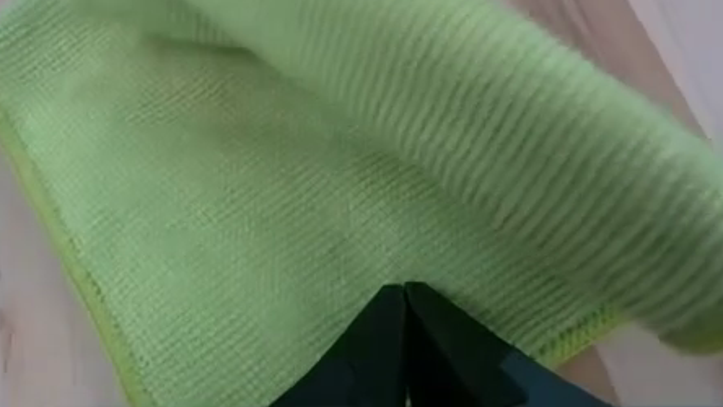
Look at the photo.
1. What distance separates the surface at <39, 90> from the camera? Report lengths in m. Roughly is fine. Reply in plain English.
About 0.14 m.
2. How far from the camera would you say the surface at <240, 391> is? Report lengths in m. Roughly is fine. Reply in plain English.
The surface at <240, 391> sits about 0.11 m away.
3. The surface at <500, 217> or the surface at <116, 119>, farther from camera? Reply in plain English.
The surface at <116, 119>, by depth.
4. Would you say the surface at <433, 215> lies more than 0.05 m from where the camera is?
Yes
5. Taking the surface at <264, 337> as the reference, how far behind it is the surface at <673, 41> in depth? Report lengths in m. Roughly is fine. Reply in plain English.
Around 0.02 m, I think.
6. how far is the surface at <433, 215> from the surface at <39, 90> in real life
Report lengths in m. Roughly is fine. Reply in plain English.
Around 0.11 m, point to point.
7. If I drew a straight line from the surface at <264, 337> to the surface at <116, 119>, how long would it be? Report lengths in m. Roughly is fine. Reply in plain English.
About 0.07 m apart.
